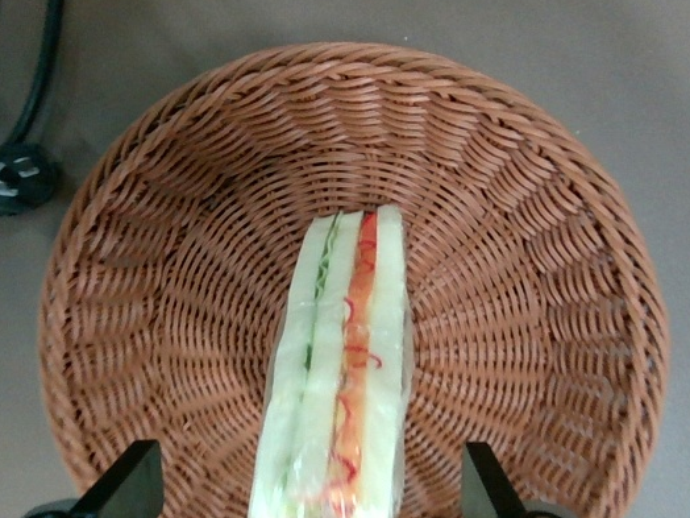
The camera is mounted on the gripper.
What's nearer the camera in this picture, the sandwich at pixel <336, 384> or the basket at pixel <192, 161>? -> Pretty sure it's the sandwich.
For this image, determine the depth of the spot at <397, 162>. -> Its depth is about 26.4 cm.
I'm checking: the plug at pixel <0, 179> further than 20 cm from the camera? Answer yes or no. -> Yes.
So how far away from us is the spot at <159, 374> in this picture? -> It's about 28.8 cm away.
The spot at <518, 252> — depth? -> That's 26.4 cm.
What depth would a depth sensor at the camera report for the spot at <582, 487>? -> Somewhere near 23.4 cm.
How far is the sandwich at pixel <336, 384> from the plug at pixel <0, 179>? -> It's about 21.5 cm.
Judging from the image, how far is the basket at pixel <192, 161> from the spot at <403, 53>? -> Just about 11.3 cm.
